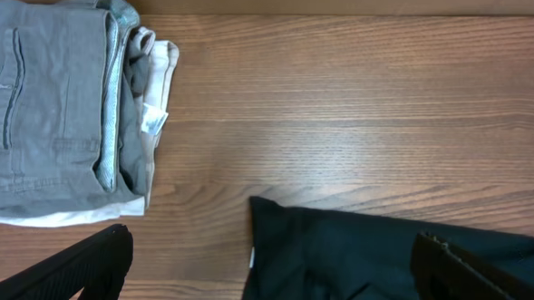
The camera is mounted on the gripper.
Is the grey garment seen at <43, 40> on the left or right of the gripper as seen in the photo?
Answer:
left
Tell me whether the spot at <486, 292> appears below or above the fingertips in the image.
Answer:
below
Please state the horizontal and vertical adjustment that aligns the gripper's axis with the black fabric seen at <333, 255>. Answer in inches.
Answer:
right: 3.1 and down: 9.3
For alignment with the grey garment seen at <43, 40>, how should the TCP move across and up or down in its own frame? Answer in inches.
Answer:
left: 9.1 and up: 1.2
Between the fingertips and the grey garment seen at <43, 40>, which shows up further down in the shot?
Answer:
the fingertips
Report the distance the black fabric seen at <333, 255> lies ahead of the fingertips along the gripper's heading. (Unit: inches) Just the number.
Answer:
8.1
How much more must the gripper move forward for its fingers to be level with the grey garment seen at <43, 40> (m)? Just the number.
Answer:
0.233
